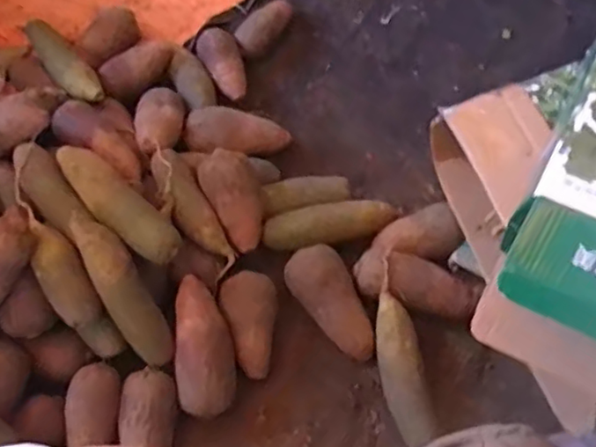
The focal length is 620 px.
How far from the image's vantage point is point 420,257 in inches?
32.57

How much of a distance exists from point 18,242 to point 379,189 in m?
0.527

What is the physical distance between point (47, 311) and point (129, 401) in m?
0.147

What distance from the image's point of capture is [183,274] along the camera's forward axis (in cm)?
77.8

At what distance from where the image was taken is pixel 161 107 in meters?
0.877

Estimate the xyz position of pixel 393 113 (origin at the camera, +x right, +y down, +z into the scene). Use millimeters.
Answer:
(153, -176, 1006)

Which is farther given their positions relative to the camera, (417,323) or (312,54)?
(312,54)

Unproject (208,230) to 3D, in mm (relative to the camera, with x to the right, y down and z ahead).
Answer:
(-115, 10, 789)

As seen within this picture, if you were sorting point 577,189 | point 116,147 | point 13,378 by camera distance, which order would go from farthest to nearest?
point 116,147
point 13,378
point 577,189

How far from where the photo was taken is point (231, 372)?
78.4cm

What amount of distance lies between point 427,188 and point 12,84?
65.8 centimetres

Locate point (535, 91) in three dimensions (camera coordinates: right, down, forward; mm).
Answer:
(267, -149, 717)

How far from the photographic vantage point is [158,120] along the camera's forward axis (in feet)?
2.807

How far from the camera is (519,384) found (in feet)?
2.695

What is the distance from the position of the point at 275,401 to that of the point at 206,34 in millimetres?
594

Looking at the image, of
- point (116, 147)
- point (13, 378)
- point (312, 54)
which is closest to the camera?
point (13, 378)

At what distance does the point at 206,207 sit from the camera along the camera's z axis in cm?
79.3

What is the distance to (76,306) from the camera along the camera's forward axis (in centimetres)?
71.6

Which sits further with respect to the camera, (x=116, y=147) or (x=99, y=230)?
(x=116, y=147)

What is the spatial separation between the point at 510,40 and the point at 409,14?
0.171m

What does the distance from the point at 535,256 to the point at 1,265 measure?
1.795ft

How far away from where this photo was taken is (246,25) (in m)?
1.016

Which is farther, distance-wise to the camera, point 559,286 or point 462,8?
point 462,8
